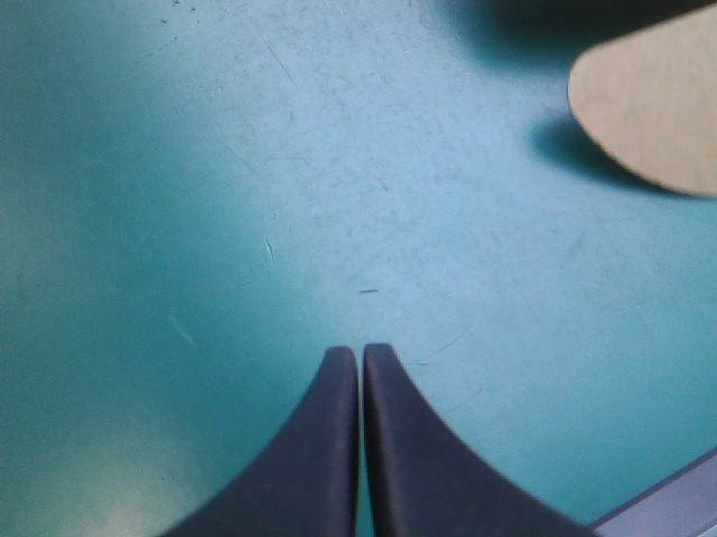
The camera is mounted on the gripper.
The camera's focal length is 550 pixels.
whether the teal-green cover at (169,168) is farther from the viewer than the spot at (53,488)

yes

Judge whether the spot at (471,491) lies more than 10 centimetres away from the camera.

no

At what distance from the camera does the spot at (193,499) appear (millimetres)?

about 225 millimetres

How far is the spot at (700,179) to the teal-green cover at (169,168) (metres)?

about 0.244 metres

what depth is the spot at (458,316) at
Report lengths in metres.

about 0.245 metres

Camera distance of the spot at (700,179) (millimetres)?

about 253 millimetres

